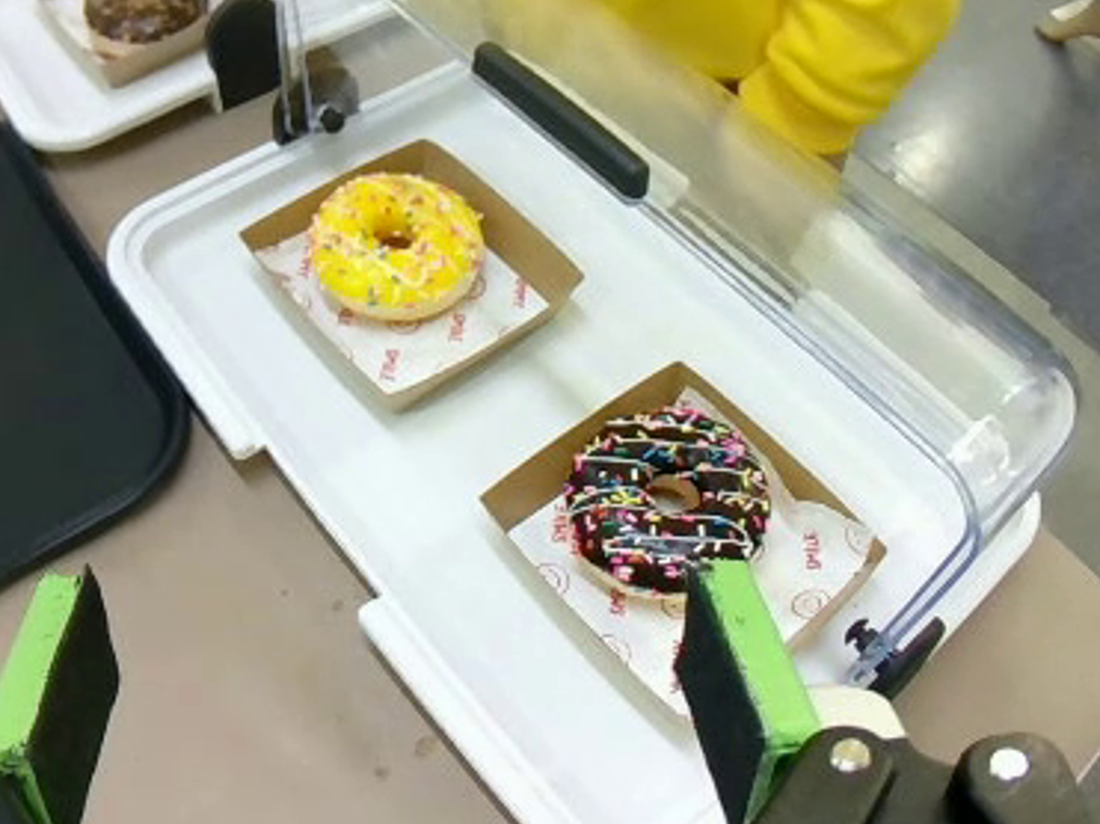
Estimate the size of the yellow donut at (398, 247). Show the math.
Physical size ≈ 9.4 cm
Opposite edges: (309, 248), (484, 248)
Size in the image = 484 - 309 = 175 px
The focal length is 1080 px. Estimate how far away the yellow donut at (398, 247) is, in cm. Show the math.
Distance from the camera = focal length × physical size / size in the image = 1080 × 9.4 / 175 = 58.0 cm
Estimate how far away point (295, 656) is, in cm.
47.0
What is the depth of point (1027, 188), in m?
1.750
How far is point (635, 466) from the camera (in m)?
0.487
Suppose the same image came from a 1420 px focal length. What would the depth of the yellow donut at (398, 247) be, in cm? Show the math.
Distance from the camera = focal length × physical size / size in the image = 1420 × 9.4 / 175 = 76.3 cm
